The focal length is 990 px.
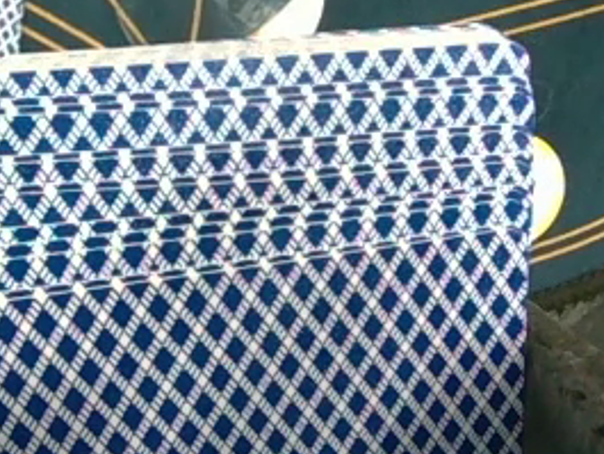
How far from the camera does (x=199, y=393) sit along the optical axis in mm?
107

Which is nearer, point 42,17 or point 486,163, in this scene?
point 486,163

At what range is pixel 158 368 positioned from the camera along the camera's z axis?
106mm

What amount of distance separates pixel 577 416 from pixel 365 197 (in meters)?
0.031

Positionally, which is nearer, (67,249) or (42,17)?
(67,249)

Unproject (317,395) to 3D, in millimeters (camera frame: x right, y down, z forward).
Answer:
(2, 19, 110)

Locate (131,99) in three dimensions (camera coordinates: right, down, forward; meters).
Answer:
(-0.018, -0.013, 0.101)

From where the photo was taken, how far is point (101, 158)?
100mm

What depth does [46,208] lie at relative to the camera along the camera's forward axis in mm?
100

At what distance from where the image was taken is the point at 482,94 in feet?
0.359

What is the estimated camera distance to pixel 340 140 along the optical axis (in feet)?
0.347

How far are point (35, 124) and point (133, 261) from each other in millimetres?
17

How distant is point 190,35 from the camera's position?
11.69 inches

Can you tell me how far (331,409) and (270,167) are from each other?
0.028 m

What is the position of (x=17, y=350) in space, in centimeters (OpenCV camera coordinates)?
(-2.9, 1.3, 10.2)

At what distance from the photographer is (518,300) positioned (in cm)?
11.5

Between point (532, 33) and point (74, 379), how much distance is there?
24.5 centimetres

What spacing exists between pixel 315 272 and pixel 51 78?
34 millimetres

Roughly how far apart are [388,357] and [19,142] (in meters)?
0.046

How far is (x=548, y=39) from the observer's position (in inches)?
12.47
